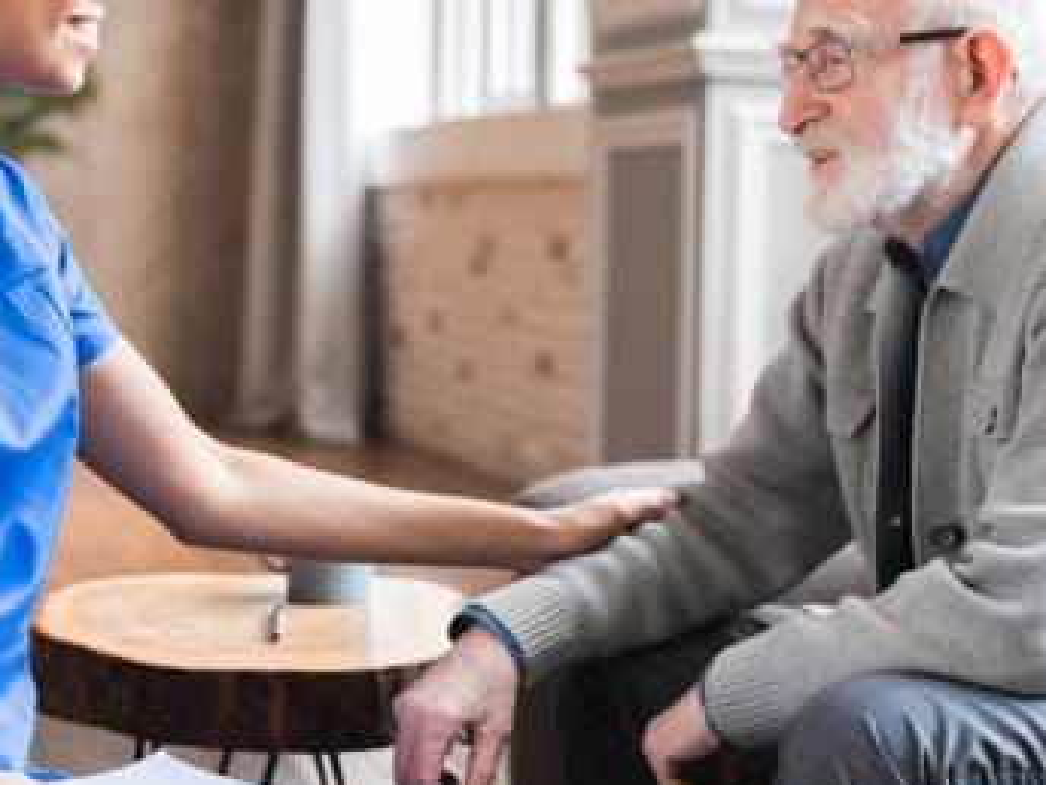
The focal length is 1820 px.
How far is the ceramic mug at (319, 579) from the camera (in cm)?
197.8
